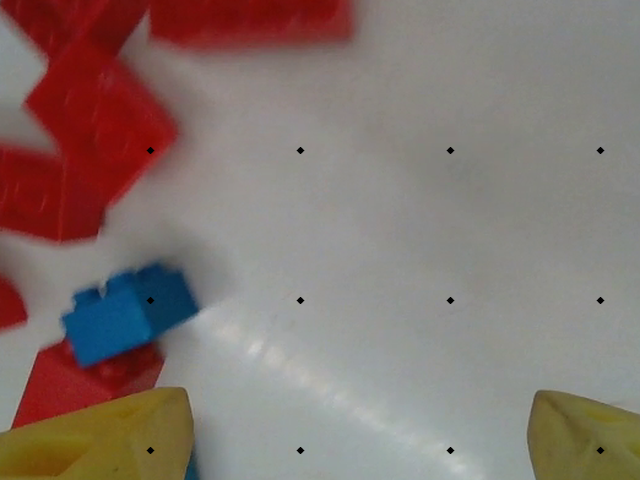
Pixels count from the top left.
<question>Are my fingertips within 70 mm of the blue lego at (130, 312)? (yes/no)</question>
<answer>No</answer>
